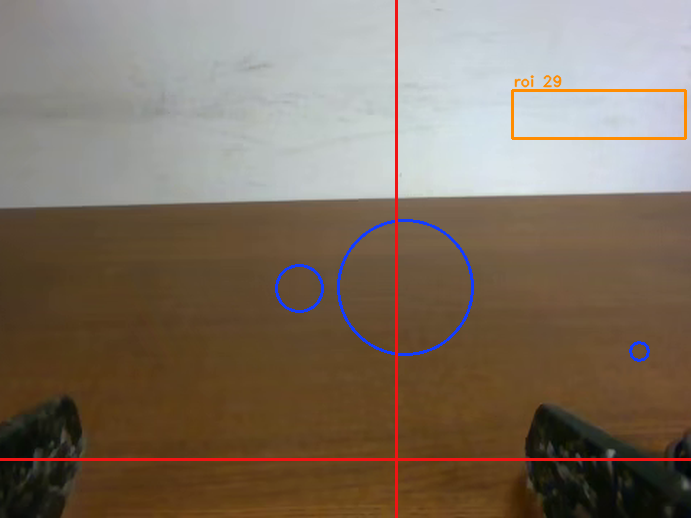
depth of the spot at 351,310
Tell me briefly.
About 0.420 meters from the camera.
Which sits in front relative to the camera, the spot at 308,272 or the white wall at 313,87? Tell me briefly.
The spot at 308,272, it seems.
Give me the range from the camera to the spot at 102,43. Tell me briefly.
0.515 meters or so.
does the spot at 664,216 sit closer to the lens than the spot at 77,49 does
no
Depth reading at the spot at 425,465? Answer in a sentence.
It's about 0.285 meters away.
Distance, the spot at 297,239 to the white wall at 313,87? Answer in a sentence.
I'd say 0.187 meters.
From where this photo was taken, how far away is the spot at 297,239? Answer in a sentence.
It's about 0.534 meters away.
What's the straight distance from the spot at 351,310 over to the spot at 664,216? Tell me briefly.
Roughly 0.441 meters.
